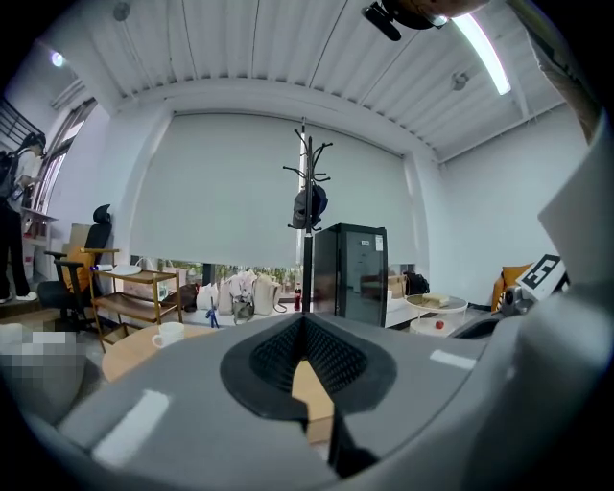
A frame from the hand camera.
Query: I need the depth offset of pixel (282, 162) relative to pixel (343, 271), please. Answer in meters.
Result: 0.64 m
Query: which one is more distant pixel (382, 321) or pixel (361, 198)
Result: pixel (361, 198)
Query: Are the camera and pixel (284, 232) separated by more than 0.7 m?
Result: yes
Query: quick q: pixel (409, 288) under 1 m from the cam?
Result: no
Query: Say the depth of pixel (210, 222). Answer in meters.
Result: 1.18 m
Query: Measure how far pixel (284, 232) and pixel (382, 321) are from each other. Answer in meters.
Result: 1.10 m
